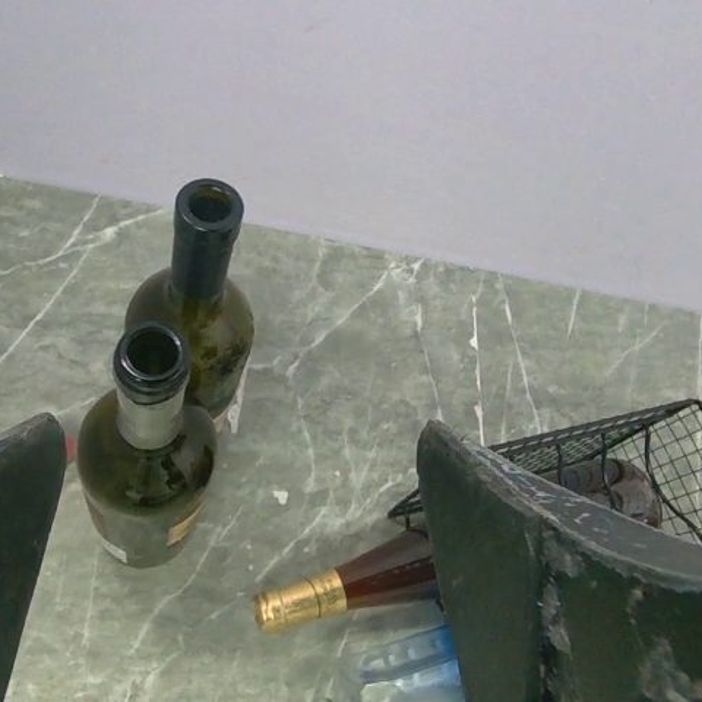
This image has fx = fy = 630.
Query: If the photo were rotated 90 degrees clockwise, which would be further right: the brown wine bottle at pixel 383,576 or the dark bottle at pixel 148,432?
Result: the dark bottle
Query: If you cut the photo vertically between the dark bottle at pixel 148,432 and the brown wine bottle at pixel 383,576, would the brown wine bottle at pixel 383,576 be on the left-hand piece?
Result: no
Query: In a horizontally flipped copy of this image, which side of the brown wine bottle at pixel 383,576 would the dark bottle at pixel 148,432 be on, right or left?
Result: right
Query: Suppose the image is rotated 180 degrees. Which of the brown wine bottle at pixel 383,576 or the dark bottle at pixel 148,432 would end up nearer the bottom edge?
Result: the dark bottle
